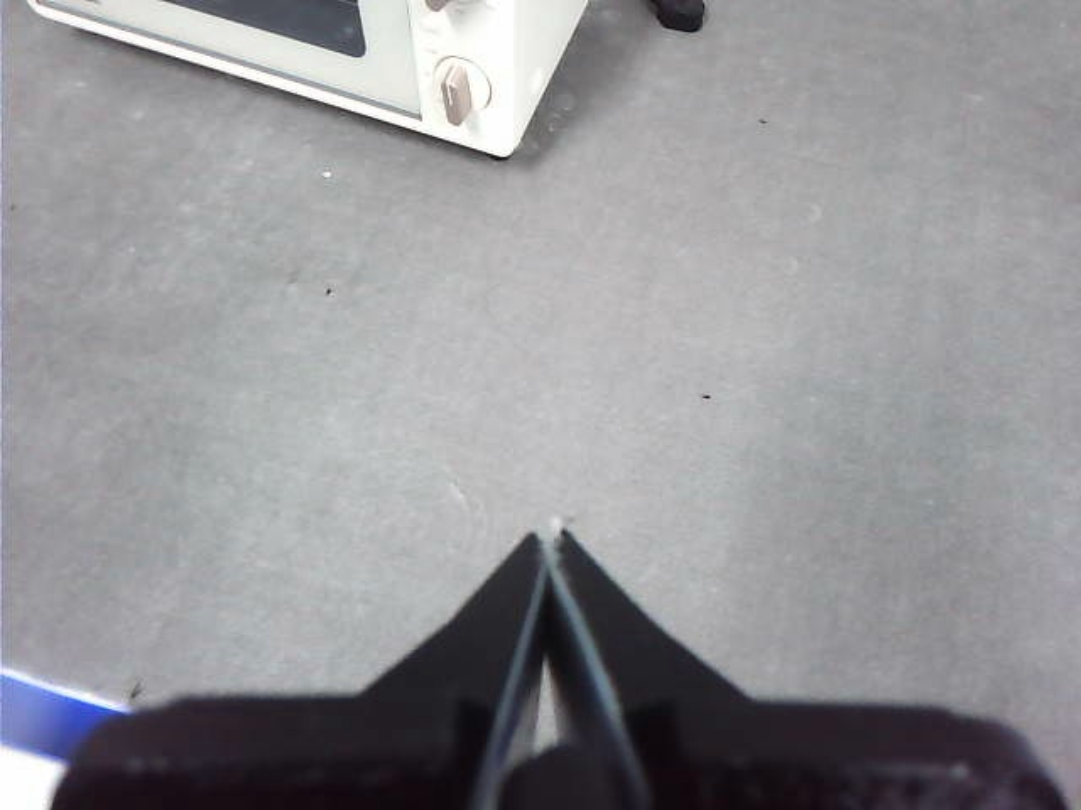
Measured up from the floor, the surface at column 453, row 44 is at 106 millimeters.
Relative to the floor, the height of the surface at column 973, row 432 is 0 millimeters.
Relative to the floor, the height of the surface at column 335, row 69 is 56 millimeters.
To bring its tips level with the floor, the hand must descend 284 millimeters.
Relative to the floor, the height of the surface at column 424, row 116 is 44 millimeters.
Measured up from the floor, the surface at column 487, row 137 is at 40 millimeters.
